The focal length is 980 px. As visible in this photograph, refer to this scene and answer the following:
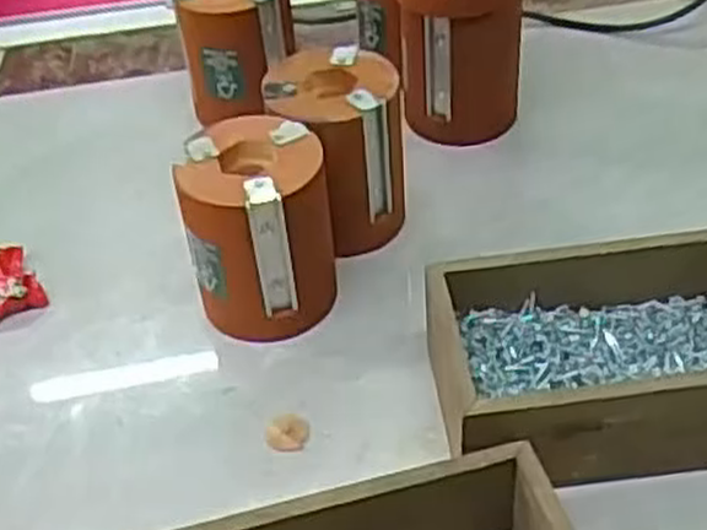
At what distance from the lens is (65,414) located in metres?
0.52

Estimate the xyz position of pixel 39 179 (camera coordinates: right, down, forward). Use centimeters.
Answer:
(-22.0, -6.0, 68.5)

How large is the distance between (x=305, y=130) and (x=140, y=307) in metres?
0.15

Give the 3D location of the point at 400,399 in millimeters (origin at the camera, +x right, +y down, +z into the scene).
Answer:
(25, 71, 515)

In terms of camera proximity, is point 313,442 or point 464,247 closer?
point 313,442

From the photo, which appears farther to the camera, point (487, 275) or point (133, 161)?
point (133, 161)

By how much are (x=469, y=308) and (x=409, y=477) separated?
133 millimetres

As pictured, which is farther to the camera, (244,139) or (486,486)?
(244,139)

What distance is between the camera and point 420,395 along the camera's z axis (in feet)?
1.69

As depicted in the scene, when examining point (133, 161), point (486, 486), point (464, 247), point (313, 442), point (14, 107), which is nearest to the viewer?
point (486, 486)

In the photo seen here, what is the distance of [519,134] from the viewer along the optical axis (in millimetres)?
681

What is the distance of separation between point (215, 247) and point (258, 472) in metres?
0.12

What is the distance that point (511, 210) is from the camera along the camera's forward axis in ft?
2.06

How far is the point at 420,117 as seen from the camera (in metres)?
0.68

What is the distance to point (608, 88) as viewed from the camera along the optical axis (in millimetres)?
714

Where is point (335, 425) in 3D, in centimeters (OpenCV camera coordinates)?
(-0.9, 8.3, 50.5)

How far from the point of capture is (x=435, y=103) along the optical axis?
66.4 centimetres

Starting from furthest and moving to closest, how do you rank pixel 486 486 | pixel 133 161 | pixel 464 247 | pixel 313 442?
pixel 133 161 > pixel 464 247 > pixel 313 442 > pixel 486 486

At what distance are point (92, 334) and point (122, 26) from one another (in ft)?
1.33

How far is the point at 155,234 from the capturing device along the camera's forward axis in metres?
0.62

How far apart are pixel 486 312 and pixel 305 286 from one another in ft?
0.33

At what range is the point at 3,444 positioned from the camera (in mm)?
509

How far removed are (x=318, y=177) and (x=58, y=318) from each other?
187 mm
